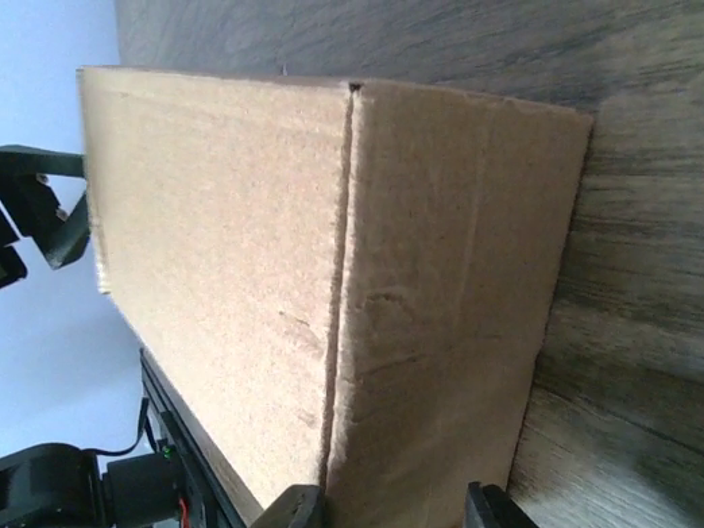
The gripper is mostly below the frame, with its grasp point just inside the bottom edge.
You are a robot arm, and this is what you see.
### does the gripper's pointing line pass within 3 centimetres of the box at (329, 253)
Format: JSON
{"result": false}

